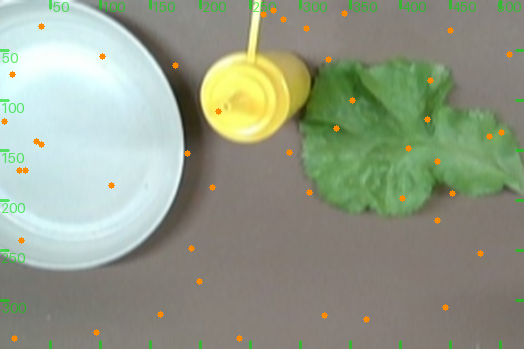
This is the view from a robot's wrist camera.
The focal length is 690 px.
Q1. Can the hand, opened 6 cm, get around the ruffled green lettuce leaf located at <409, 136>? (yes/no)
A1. no

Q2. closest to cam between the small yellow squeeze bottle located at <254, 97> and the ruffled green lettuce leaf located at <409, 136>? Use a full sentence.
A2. Looking at the small yellow squeeze bottle located at <254, 97> and the ruffled green lettuce leaf located at <409, 136>, the camera sits closer to the small yellow squeeze bottle.

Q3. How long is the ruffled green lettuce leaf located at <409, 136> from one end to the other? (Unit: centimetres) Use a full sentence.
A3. The length of the ruffled green lettuce leaf located at <409, 136> is about 15 cm.

